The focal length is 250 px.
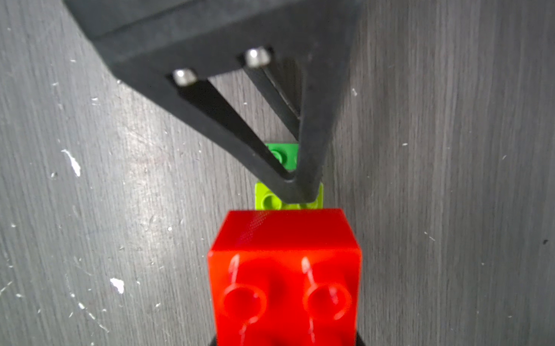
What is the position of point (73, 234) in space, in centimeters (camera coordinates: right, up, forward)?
(-12.5, -3.5, 16.7)

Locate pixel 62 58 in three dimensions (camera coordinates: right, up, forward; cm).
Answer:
(-11.9, 6.0, 15.2)

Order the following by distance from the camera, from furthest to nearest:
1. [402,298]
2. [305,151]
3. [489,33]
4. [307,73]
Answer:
[402,298] → [489,33] → [305,151] → [307,73]

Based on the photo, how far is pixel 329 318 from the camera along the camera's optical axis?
5.4 cm

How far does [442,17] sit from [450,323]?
0.598ft

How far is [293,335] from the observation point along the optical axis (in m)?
0.058

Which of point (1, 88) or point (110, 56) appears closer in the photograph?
point (110, 56)

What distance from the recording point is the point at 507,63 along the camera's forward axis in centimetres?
14.0

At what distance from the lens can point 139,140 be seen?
15.7cm

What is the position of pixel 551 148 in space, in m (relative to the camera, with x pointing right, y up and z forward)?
(0.170, 0.014, 0.145)

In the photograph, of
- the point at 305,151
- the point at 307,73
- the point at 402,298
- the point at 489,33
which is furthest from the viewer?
the point at 402,298

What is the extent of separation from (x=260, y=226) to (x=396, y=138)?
0.384 feet

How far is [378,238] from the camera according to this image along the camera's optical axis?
0.158 metres

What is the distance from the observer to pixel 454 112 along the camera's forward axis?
14.5 cm

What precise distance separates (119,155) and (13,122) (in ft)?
0.199

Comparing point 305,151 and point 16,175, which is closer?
point 305,151

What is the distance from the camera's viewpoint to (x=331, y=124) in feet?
0.253

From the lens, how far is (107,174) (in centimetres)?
16.0

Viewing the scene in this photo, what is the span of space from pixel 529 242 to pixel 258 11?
0.210 metres

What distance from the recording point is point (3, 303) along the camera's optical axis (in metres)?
0.176

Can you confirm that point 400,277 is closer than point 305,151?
No

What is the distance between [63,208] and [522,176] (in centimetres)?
28.5

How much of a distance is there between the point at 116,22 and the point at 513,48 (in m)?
0.194
